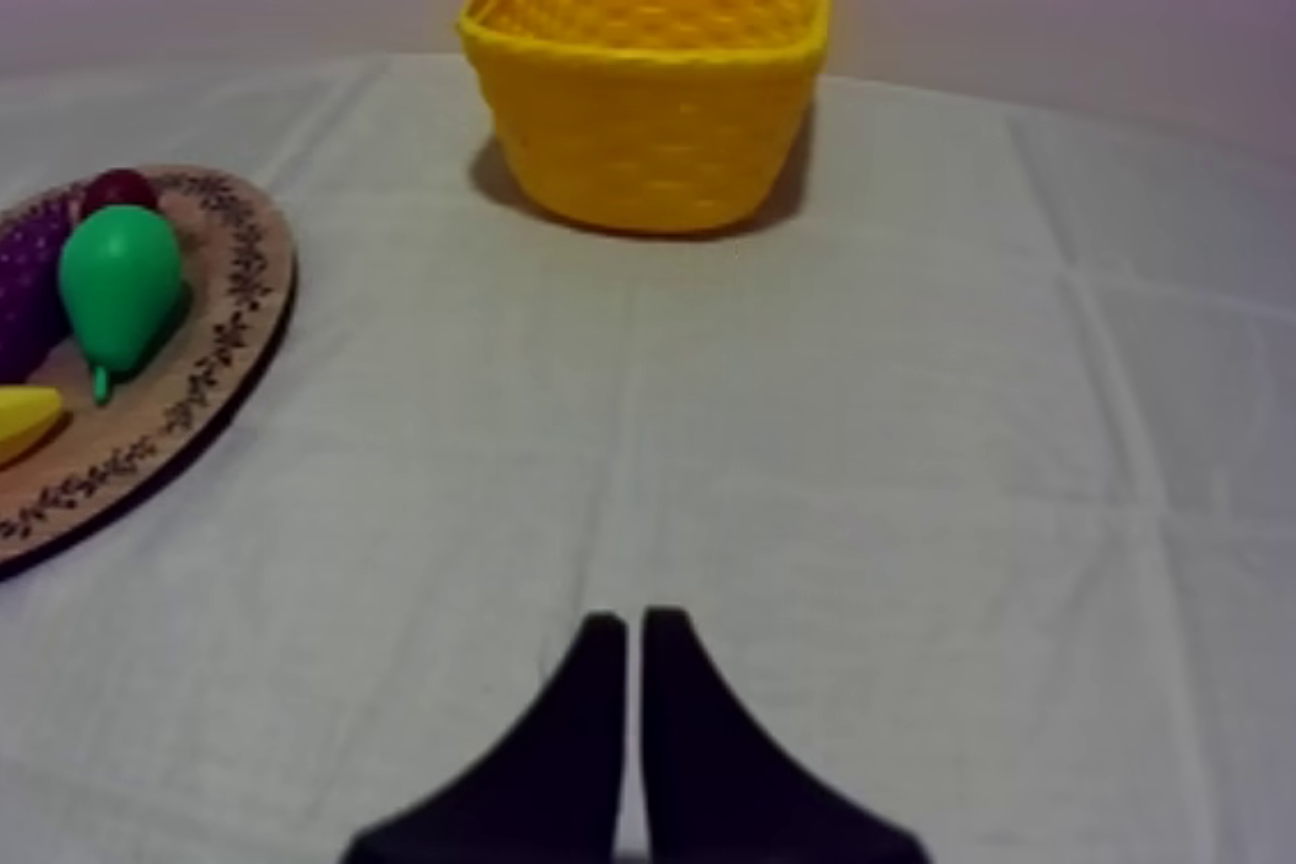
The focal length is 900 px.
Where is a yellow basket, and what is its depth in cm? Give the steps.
Pixel: (642, 164)
Endpoints: (492, 118), (805, 118)
Apparent size = 805 - 492 = 313 px
True size ~ 15.1 cm
Distance from the camera = focal length * true size / apparent size = 900 * 15.1 / 313 = 43.4 cm
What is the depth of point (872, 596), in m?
0.302
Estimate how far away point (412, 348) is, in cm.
38.3
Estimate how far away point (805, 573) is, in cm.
30.9
